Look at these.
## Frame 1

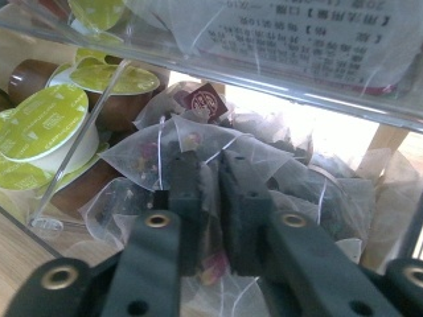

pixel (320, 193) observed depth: 12.8 cm
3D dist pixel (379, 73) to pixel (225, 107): 10.1 cm
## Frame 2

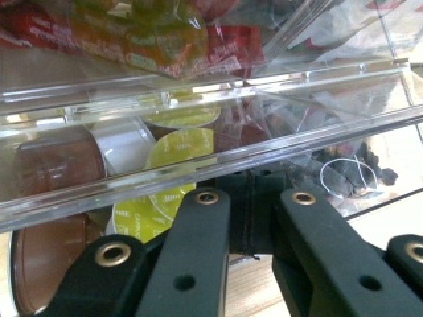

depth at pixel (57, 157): 15.2 cm
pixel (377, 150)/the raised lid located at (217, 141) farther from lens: Pixel (377, 150)
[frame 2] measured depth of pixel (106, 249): 6.2 cm
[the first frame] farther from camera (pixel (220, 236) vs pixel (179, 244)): Pixel (220, 236)
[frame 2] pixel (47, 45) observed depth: 13.1 cm
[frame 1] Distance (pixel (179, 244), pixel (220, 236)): 2.6 cm
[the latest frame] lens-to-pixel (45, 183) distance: 14.8 cm
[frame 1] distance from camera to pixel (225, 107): 16.7 cm
